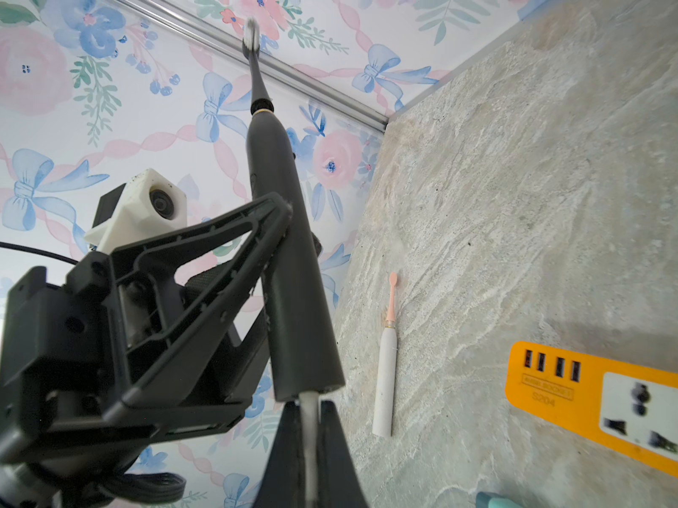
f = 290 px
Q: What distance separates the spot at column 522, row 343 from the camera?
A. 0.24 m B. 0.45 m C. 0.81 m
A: A
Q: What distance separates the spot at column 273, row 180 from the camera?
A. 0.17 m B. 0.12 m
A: B
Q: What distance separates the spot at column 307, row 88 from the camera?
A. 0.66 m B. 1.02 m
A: A
